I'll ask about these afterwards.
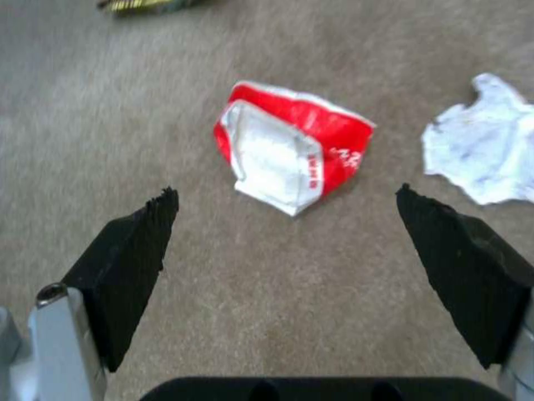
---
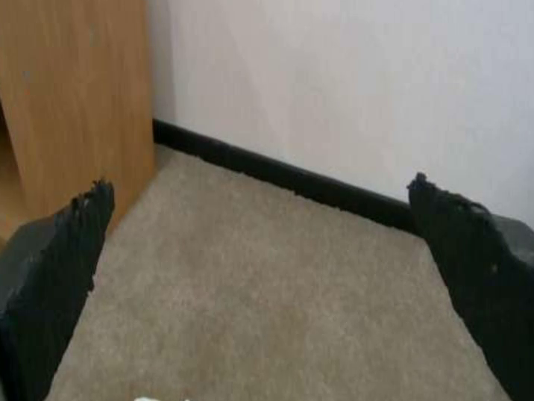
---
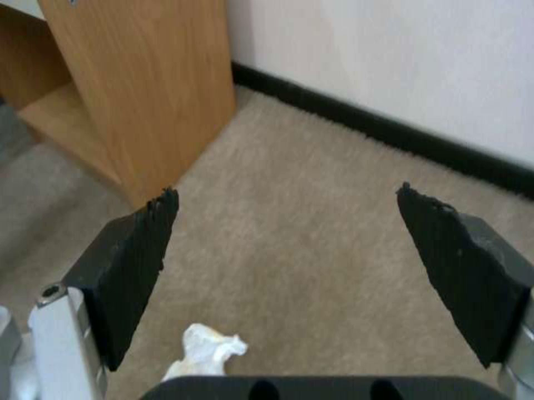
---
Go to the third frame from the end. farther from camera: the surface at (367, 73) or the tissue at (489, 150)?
The surface at (367, 73) is more distant.
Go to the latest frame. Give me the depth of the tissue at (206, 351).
Somewhere near 0.366 m.
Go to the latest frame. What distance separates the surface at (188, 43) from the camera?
The depth is 0.497 m.
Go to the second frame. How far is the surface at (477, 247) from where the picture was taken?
The surface at (477, 247) sits about 0.099 m away.
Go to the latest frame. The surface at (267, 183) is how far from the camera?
Looks like 0.545 m.
